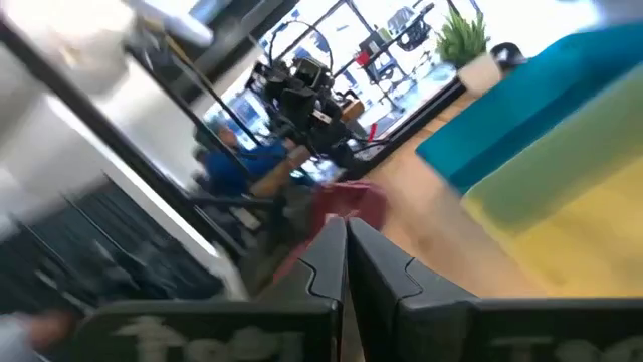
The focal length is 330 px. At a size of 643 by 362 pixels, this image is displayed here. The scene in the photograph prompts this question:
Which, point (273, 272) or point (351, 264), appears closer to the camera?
point (351, 264)

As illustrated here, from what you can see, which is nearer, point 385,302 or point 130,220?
point 385,302

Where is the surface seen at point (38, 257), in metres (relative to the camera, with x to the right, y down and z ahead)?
(-1.900, 0.511, 2.183)

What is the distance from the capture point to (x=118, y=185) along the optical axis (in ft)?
9.220

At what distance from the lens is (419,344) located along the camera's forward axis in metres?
0.052

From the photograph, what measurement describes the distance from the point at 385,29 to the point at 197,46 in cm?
190.2

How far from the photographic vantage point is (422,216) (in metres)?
0.461

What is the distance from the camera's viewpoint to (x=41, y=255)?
86.47 inches

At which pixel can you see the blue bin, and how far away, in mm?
(522, 111), 457 mm

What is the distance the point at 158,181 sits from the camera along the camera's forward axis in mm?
716

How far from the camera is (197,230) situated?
766mm

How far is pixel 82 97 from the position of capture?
661mm

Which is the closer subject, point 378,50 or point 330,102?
point 330,102

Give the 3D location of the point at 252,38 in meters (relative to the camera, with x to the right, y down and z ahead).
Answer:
(-0.719, -1.513, 3.451)

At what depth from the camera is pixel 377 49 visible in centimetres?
305.2

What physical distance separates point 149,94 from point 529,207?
11.792ft

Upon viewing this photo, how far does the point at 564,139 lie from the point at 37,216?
3072 mm

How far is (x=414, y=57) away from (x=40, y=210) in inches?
131.10
